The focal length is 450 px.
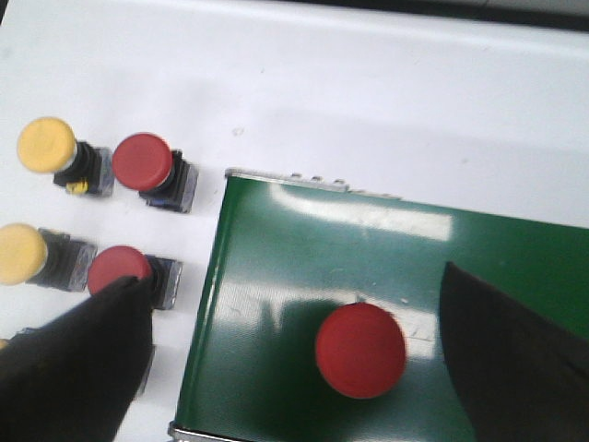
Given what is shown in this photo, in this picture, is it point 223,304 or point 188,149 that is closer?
point 223,304

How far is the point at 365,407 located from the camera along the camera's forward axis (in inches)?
10.08

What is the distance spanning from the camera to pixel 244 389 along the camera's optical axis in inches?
10.32

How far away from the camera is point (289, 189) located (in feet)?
0.917

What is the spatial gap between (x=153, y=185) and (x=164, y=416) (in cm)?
16.5

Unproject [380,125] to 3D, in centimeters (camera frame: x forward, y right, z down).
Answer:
(35.6, 6.8, -7.5)

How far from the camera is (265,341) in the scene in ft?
0.875

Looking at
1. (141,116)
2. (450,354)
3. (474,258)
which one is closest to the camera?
(450,354)

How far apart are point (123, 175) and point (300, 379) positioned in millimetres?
163

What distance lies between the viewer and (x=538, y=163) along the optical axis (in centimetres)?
34.0

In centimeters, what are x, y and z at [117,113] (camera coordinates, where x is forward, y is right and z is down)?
(37.3, -14.7, -8.9)

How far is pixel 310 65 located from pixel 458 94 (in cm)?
12.2

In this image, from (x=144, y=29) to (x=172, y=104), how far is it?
0.078 m

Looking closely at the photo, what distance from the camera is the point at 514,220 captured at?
267mm

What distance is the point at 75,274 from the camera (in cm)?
33.1

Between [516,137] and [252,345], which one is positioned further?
[516,137]

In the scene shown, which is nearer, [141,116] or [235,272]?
[235,272]

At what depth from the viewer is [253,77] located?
372mm

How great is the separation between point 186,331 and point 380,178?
185 mm

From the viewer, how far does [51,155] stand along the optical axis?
291 millimetres

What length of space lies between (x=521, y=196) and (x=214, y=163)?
0.234m

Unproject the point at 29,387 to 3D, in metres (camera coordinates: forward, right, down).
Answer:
(0.063, -0.036, 0.023)

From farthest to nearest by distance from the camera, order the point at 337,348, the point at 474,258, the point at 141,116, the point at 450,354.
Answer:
the point at 141,116
the point at 474,258
the point at 337,348
the point at 450,354
